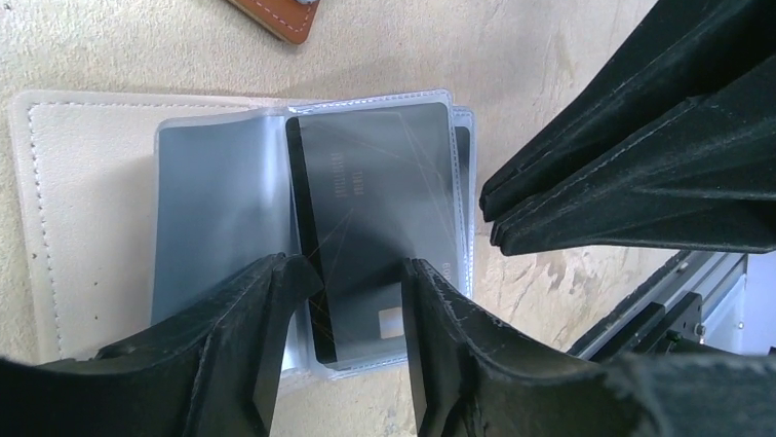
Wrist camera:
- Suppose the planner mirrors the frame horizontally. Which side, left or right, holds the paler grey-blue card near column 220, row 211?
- right
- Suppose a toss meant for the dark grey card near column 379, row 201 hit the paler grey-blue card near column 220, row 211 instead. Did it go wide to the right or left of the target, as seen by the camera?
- left
